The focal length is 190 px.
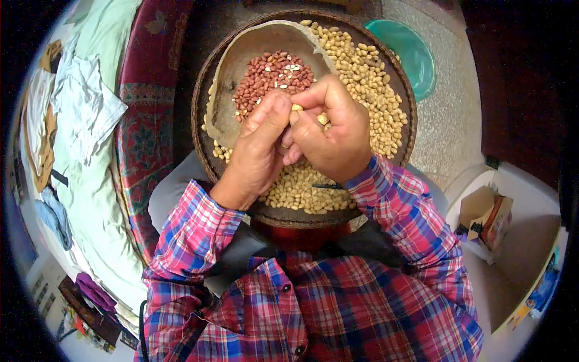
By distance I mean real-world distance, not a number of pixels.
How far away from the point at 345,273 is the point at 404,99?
372 mm

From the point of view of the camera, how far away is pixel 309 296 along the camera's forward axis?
0.213 meters

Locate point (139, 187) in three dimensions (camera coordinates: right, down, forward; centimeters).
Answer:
(-29.2, 0.6, 26.7)

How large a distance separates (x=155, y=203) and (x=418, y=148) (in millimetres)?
931

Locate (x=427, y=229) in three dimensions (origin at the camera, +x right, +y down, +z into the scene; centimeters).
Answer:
(18.4, 6.1, 19.6)

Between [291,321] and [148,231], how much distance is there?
0.325 metres

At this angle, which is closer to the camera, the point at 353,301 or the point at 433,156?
the point at 353,301

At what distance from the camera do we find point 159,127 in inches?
12.28

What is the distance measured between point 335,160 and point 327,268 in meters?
0.196

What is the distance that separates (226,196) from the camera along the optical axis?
0.206 meters

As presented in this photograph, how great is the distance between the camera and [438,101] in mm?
587

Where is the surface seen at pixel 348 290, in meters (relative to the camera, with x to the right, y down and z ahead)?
(0.078, 0.145, 0.216)

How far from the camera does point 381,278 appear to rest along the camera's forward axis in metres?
0.210

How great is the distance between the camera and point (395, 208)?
19.5 centimetres

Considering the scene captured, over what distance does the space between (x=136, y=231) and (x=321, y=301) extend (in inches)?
14.17

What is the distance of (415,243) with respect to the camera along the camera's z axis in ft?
0.664

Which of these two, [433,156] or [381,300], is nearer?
[381,300]

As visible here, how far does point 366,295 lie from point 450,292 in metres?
0.122

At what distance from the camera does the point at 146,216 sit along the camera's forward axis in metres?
0.287

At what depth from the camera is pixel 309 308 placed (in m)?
0.199
